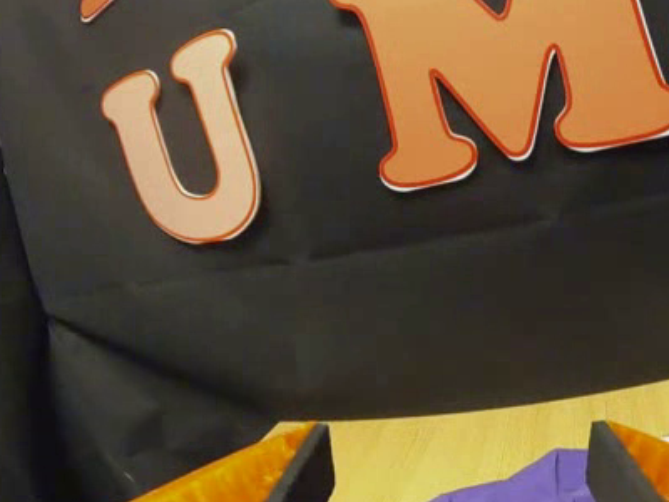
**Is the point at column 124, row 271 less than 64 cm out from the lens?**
no

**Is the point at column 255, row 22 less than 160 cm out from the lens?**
yes

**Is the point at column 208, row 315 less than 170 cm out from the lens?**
yes

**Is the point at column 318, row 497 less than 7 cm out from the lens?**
no

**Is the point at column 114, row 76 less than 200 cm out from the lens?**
yes

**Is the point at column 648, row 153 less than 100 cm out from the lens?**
yes

